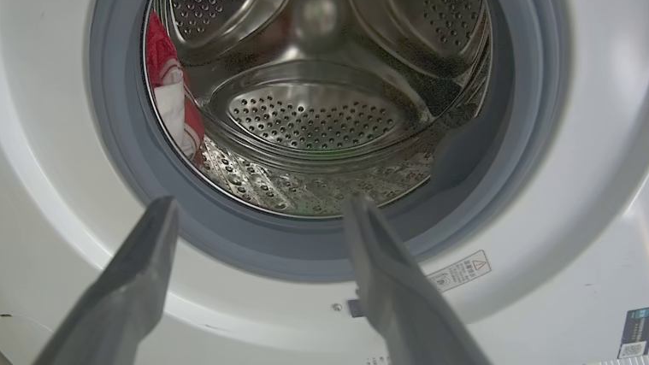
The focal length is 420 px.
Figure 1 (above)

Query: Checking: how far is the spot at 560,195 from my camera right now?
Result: 34.9cm
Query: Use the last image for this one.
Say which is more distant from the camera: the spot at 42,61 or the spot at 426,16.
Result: the spot at 426,16
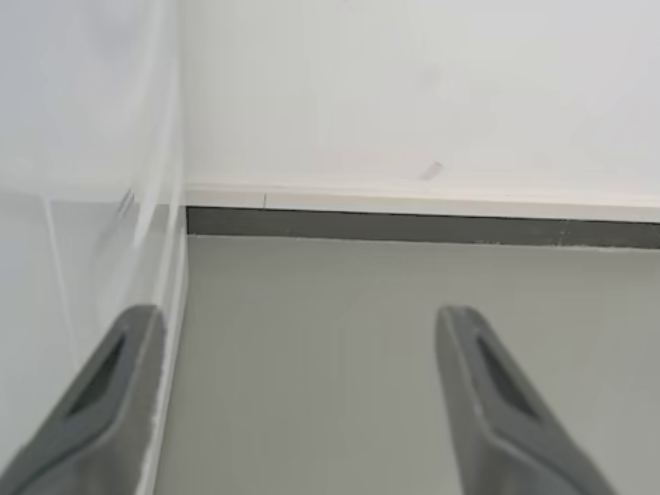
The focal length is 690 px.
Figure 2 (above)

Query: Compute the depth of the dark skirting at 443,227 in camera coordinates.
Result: 91.8cm
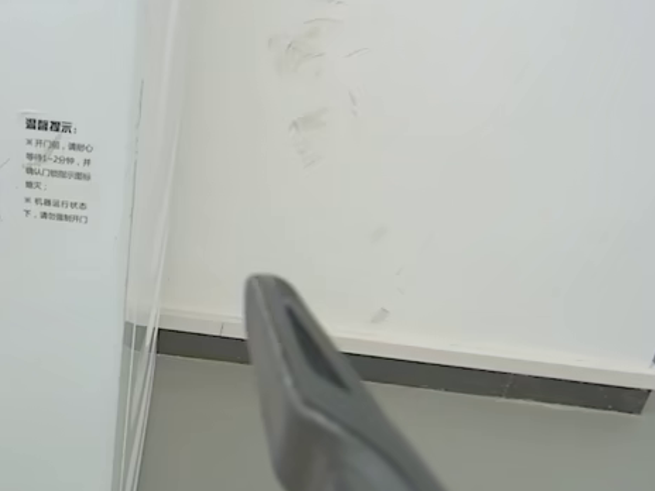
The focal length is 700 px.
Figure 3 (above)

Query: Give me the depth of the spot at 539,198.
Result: 97.8cm
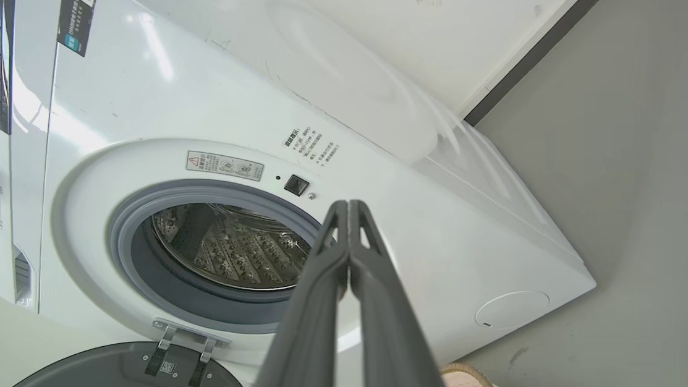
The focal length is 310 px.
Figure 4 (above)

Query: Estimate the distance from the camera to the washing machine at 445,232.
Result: 37.2cm
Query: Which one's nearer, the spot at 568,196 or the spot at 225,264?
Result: the spot at 568,196
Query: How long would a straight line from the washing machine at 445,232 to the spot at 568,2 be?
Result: 73.3cm
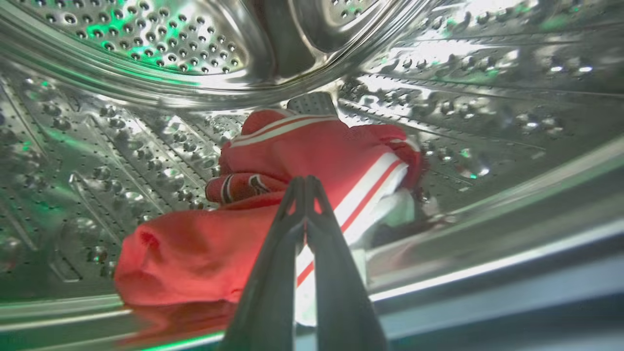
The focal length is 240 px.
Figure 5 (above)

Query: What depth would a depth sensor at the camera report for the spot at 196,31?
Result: 28.4cm
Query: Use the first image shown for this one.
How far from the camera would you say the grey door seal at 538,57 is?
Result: 29.3cm
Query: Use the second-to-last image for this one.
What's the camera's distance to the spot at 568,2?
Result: 70.6cm
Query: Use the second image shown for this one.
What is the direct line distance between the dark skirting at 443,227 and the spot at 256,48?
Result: 33.2cm
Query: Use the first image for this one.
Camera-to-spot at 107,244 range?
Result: 39.0cm
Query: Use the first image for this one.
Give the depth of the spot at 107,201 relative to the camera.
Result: 36.9cm
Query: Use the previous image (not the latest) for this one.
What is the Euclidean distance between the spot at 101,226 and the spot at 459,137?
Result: 61.5cm
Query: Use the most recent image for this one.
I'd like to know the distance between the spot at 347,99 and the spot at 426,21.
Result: 12.9cm
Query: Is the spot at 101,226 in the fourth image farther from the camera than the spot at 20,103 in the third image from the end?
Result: yes
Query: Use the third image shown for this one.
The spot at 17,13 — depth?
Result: 25.8cm
